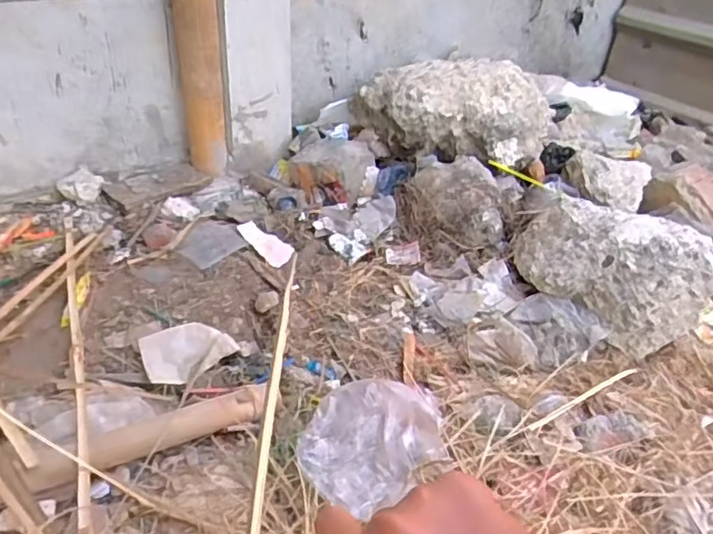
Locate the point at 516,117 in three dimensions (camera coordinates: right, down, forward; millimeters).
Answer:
(354, -331, 1307)

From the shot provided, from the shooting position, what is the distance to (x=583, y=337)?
1.04m

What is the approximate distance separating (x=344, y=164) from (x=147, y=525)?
2.864ft

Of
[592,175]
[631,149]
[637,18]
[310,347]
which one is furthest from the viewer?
[637,18]

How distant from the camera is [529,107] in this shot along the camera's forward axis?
134.0 centimetres

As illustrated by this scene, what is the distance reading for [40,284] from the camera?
1095 millimetres

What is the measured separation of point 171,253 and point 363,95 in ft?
1.94

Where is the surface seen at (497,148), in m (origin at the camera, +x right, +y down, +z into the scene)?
(0.318, -0.267, 1.331)

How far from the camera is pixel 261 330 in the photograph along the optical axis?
1.07m

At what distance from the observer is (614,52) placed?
200.5cm

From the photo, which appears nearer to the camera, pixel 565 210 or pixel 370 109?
pixel 565 210

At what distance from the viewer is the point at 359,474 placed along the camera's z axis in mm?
790

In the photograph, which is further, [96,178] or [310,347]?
[96,178]

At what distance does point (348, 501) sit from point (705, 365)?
28.62 inches

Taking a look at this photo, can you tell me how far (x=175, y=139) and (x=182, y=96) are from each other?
0.10 meters

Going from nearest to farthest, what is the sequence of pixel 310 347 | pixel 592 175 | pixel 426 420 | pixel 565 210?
1. pixel 426 420
2. pixel 310 347
3. pixel 565 210
4. pixel 592 175

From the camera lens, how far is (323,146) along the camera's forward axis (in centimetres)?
145.4

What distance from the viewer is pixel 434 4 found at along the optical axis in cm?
157.2

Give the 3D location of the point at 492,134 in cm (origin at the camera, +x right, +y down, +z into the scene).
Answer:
(30.5, -29.6, 132.4)

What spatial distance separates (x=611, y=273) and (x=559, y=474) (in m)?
0.38

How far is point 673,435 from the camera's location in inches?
37.02

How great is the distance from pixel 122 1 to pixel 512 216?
35.29 inches
